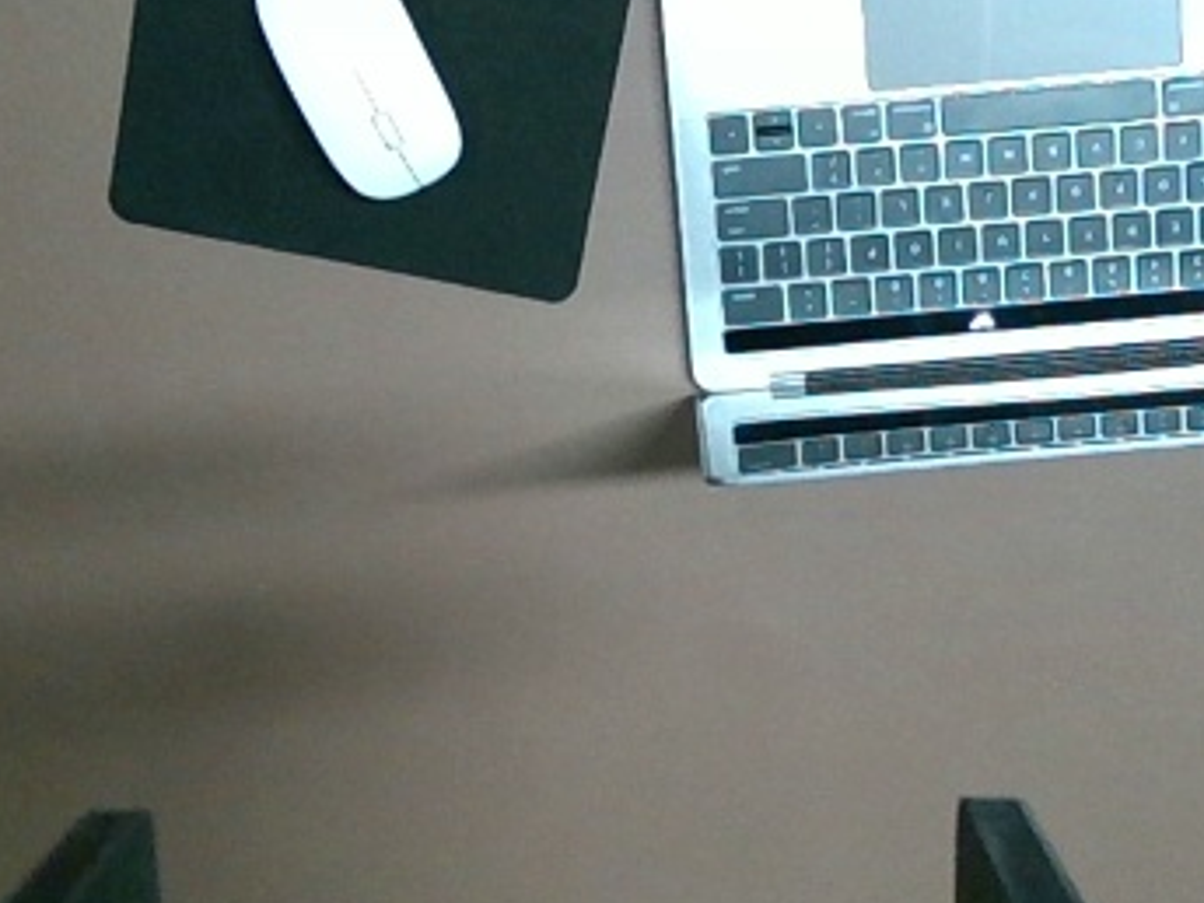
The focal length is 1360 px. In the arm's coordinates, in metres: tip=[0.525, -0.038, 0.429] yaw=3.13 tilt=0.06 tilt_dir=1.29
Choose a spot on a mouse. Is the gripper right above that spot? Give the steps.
Mouse: pixel (344, 43)
Going straight down, the gripper lands at: (641, 320)
Gap right in the image ~ -0.118 m
Gap up in the image ~ 0.120 m
Image right, in the arm's axes = (cos(yaw), sin(yaw)) = (cos(3.13), sin(3.13)) = (-1.000, 0.012)
Image up, in the arm's axes = (-sin(yaw), cos(yaw)) = (-0.012, -1.000)
Move = gap right * image right + gap up * image up = -0.118 * (-1.000, 0.012) + 0.120 * (-0.012, -1.000) = (0.117, -0.121) m
New position = tip + move = (0.525, -0.038) + (0.117, -0.121) = (0.642, -0.159) m
Length of the move = sqrt(0.117**2 + (-0.121)**2) = 0.168 m
Lined up (within 0.02 m)? 0.168 >= 0.02, so no
